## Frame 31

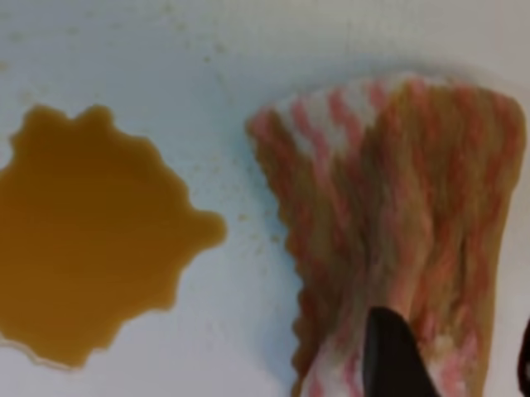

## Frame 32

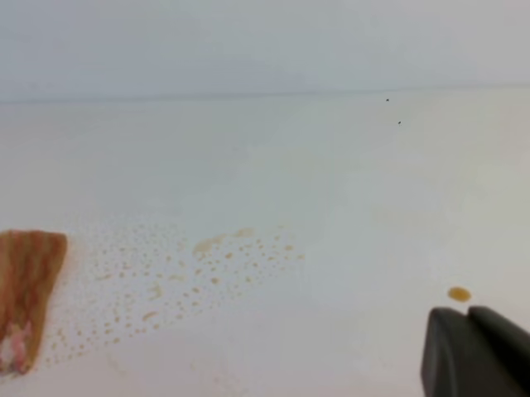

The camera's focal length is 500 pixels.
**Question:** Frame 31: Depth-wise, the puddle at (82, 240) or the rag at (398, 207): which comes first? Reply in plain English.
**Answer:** Of the puddle at (82, 240) and the rag at (398, 207), the one in front from the camera's view is the rag.

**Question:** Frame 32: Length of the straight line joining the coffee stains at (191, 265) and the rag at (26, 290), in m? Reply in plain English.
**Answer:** Measured in 3D, the distance from the coffee stains at (191, 265) to the rag at (26, 290) is 0.108 m.

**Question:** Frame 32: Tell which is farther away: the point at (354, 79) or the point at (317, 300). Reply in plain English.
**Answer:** Seen from the camera, of the point at (354, 79) and the point at (317, 300) the further one is the point at (354, 79).

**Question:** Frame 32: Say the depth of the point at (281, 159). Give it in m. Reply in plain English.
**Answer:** The point at (281, 159) has a depth from the camera of 0.484 m.

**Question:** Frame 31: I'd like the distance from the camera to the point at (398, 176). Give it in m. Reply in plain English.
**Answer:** From where the picture was taken, the point at (398, 176) is about 0.156 m away.

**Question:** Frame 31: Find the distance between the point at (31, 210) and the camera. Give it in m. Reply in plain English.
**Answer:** The depth of the point at (31, 210) is 0.197 m.

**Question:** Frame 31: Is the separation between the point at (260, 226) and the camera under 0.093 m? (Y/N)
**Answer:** N

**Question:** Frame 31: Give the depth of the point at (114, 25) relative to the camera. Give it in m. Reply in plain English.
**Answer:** The estimated depth of the point at (114, 25) from the camera is 0.201 m.

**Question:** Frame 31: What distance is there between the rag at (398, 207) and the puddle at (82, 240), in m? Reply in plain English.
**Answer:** The vector from the rag at (398, 207) to the puddle at (82, 240) has a length of 0.118 m.

